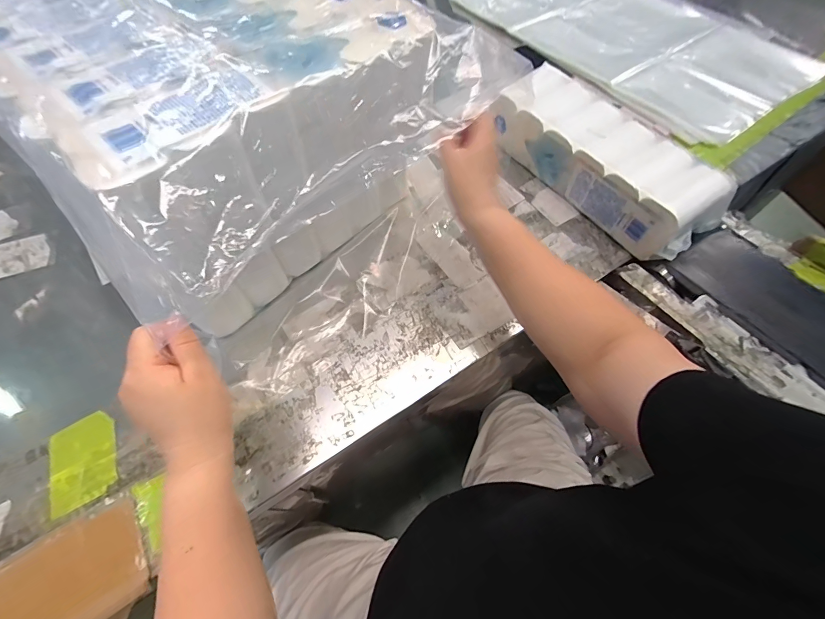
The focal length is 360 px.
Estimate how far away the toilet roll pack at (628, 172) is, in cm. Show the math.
Endpoints: (498, 98), (707, 229)
Actual size ≈ 40.7 cm
Apparent size = √((707 − 498)² + (229 − 98)²) = 247 px
Distance = focal length × actual size / apparent size = 360 × 40.7 / 247 = 59.3 cm
